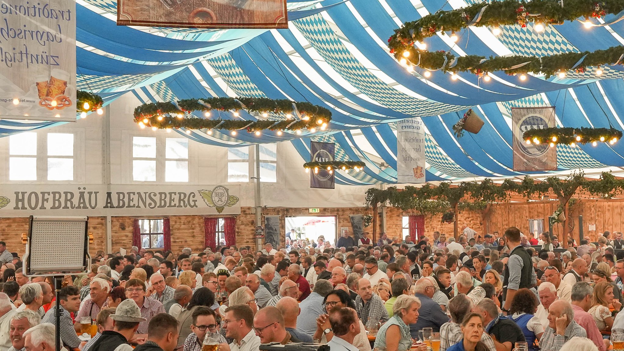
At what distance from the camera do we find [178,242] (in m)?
19.4

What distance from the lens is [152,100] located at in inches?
739

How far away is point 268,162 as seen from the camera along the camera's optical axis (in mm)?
21062

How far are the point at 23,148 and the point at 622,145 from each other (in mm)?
15151

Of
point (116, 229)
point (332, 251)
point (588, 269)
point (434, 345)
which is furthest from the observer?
point (116, 229)

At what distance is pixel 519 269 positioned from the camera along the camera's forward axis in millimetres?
6348

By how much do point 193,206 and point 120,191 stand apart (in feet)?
7.31

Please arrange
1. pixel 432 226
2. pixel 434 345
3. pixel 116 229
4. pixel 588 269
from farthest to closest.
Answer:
pixel 432 226
pixel 116 229
pixel 588 269
pixel 434 345

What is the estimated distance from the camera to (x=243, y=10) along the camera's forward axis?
15.1 feet

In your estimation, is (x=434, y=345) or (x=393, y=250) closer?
(x=434, y=345)

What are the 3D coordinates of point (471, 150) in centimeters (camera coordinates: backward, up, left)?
(-1683, 65, -422)

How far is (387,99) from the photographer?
12.5 meters

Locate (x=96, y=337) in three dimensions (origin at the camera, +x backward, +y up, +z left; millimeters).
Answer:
(-4523, -1154, 1532)

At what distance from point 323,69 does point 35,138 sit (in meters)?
8.53

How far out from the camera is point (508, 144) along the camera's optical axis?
16094 mm

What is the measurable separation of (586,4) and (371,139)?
13.4 metres

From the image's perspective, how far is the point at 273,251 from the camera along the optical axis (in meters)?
15.8

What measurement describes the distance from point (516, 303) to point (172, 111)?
7.14 m

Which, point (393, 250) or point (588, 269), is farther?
point (393, 250)

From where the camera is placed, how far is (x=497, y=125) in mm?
15922

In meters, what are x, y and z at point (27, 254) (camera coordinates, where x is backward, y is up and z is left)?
(-4.25, -0.52, 1.90)

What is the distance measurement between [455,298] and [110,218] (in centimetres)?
1528
